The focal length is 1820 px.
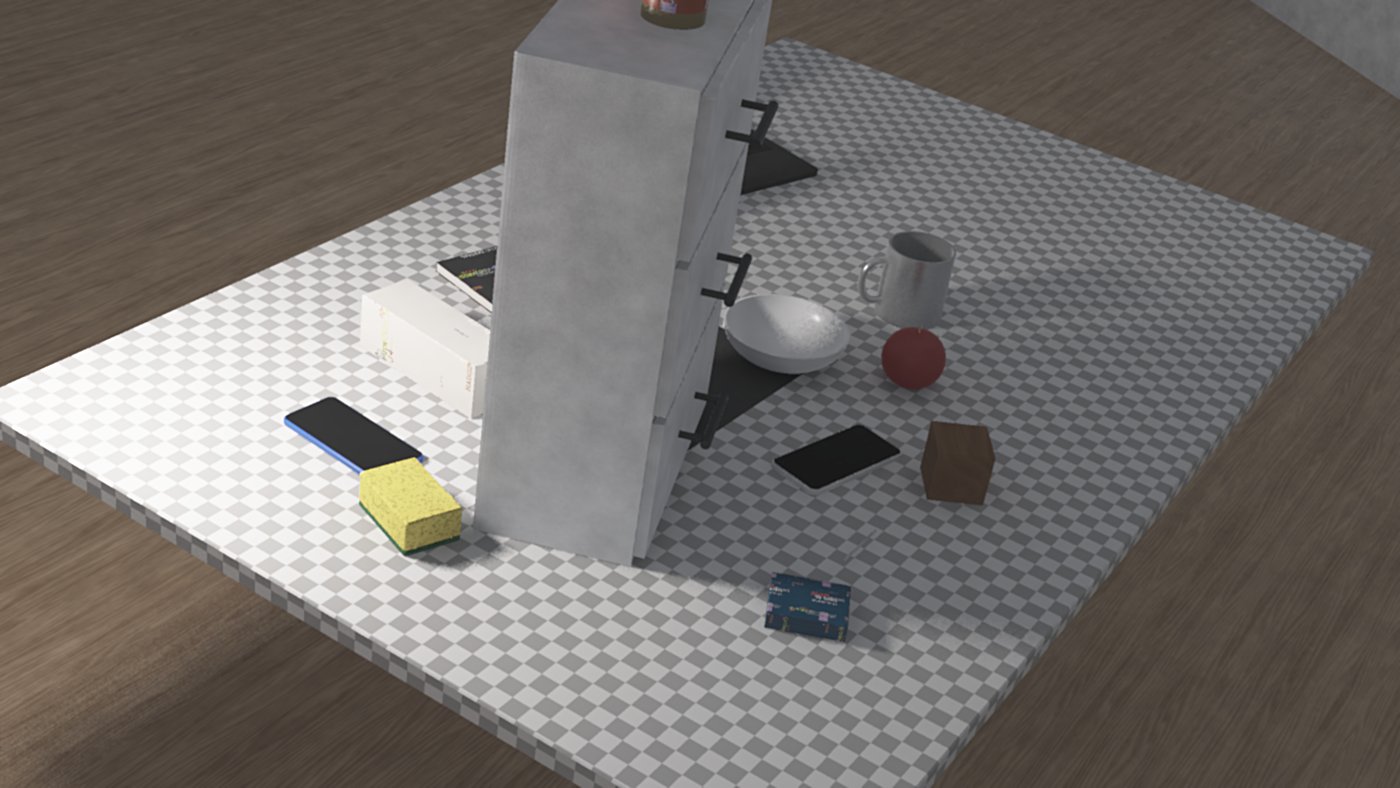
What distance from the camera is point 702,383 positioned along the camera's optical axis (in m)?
1.996

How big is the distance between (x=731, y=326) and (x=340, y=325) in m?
0.467

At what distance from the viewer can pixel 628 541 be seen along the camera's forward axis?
1802mm

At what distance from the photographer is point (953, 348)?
7.513 feet

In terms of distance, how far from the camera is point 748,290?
234.6 centimetres

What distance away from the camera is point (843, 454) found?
6.666 ft

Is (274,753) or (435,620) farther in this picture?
(274,753)

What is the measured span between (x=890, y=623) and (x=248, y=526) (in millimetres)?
641

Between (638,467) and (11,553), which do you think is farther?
(11,553)

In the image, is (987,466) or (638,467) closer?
(638,467)

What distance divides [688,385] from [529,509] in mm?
208

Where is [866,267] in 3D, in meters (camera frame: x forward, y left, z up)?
(2.287, -0.210, 0.159)

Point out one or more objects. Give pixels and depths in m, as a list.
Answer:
- box [808, 606]: 1.770 m
- phone [836, 459]: 2.021 m

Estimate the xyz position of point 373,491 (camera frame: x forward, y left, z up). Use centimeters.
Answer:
(180.5, 32.5, -9.7)

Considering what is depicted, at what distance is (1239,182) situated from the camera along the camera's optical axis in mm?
4541

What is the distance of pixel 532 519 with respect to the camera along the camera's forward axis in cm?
181.3

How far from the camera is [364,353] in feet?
6.853

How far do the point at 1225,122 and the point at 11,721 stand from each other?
11.776ft
